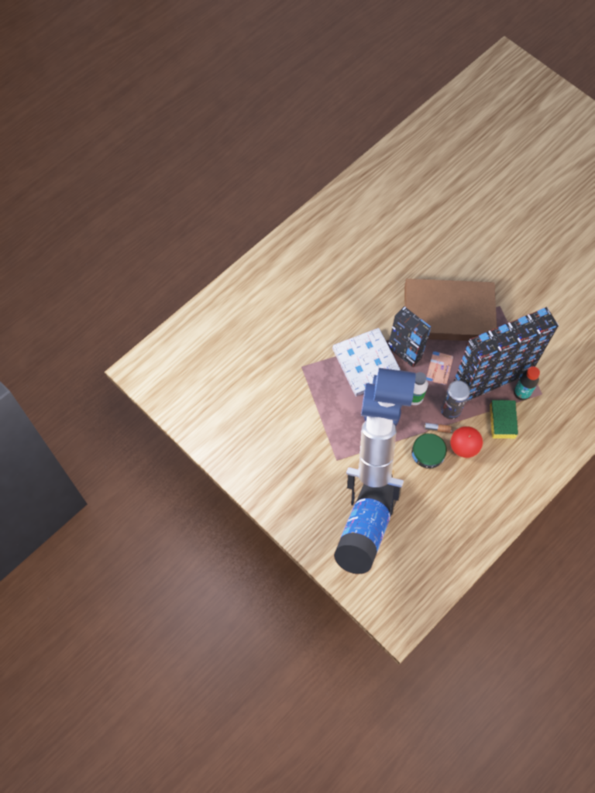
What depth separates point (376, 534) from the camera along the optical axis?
2109 millimetres

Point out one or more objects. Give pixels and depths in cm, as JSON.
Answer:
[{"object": "sponge", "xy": [503, 419], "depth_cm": 238.1}, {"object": "box", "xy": [364, 358], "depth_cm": 245.4}]

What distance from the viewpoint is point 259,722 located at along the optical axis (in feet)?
9.092

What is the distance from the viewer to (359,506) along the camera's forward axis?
216.5cm

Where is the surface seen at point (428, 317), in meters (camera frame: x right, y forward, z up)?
(0.343, 2.487, 0.209)

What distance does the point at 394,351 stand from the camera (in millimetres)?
2481

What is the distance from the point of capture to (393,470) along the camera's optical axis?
231.2 cm

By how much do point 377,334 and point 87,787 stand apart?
5.018 feet

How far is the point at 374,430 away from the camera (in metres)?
2.020

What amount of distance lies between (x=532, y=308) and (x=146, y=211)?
1.557 meters

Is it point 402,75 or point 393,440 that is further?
point 402,75

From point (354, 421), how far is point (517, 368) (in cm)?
42.9

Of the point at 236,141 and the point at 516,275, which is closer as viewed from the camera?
the point at 516,275

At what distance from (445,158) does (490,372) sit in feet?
2.499

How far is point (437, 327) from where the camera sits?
2.475 m

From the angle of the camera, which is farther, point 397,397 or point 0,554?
point 0,554

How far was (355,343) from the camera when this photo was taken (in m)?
2.471

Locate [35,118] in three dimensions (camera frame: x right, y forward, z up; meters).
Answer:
(-1.002, 3.619, 1.061)
